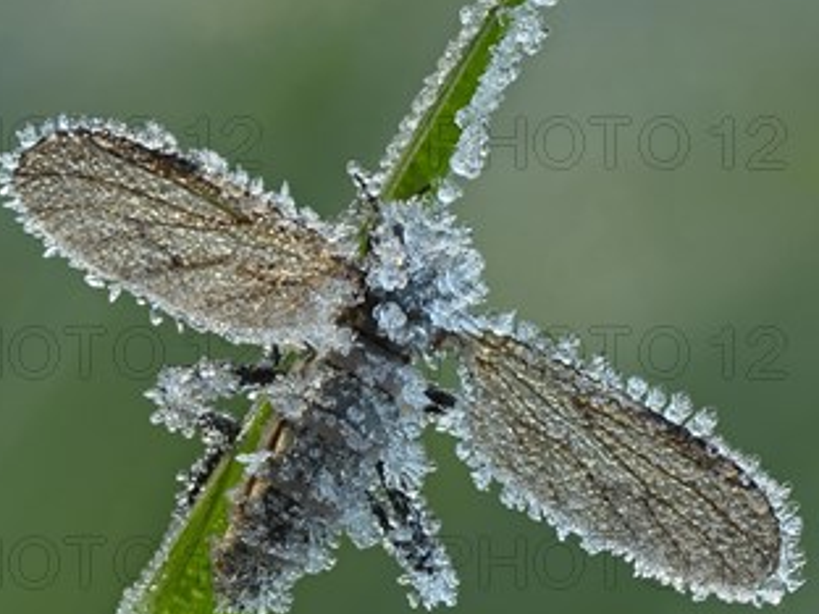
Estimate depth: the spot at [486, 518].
approx. 54 mm
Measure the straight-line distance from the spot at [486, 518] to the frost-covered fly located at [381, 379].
approx. 7 mm
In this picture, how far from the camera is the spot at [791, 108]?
approx. 54 mm
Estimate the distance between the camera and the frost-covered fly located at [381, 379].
approx. 47 mm
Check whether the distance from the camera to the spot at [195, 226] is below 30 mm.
no
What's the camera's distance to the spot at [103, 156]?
approx. 46 mm
